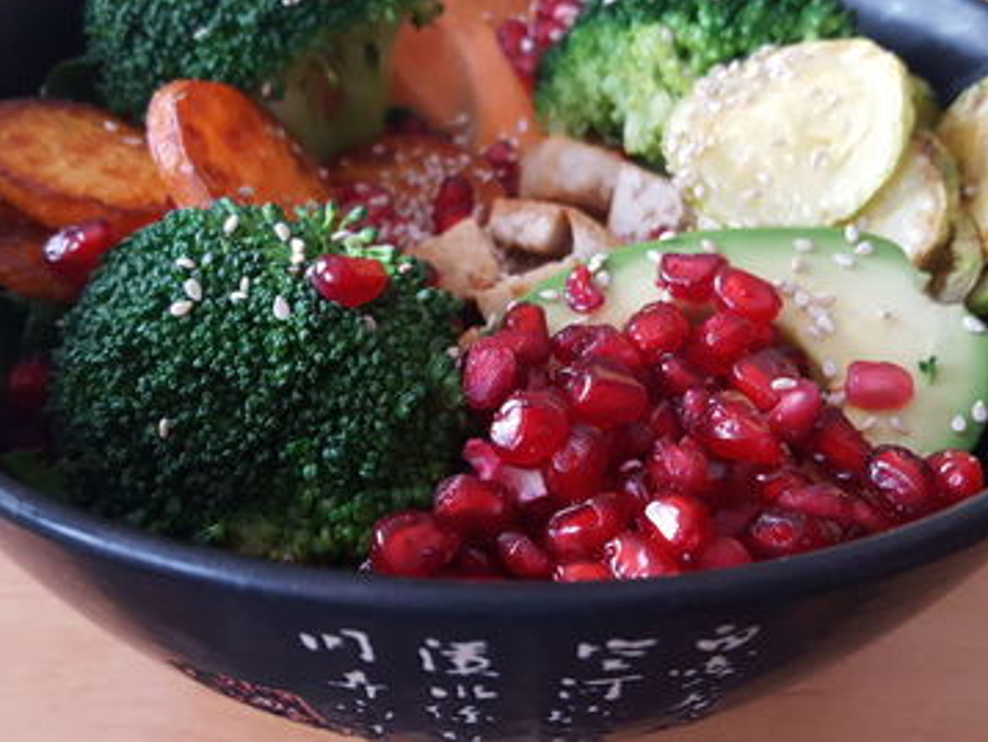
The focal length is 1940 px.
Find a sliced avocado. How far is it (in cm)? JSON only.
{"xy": [856, 318], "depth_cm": 24.6}
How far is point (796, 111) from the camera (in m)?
0.268
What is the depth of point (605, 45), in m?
0.300
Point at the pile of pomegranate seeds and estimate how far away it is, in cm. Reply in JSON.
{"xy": [660, 448], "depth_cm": 22.1}
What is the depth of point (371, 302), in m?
0.240
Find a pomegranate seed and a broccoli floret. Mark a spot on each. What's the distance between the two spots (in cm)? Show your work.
Pomegranate seed: pixel (412, 544), depth: about 21.2 cm
Broccoli floret: pixel (252, 384), depth: about 22.8 cm
Offset in the image plane: about 2.6 cm
Depth offset = 22.8 - 21.2 = 1.6 cm
Total distance = sqrt(offset in the image plane^2 + depth offset^2) = sqrt(2.6^2 + 1.6^2) = 3.1 cm
